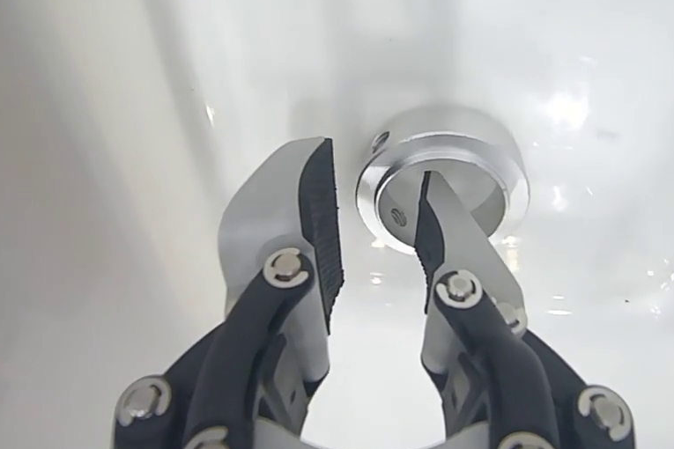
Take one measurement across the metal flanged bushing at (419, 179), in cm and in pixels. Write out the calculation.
Physical span ≈ 4.7 cm
Endpoints: (357, 189), (522, 164)
Apparent span = √((522 - 357)² + (189 - 164)²) = 167 px
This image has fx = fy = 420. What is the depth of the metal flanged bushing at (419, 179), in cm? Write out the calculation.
Distance = focal length × physical span / apparent span = 420 × 4.7 / 167 = 11.8 cm
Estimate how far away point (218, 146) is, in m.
0.131
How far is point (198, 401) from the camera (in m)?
0.067
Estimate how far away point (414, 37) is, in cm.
10.5
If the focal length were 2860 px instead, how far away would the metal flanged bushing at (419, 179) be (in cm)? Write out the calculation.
Distance = focal length × physical span / apparent span = 2860 × 4.7 / 167 = 80.5 cm
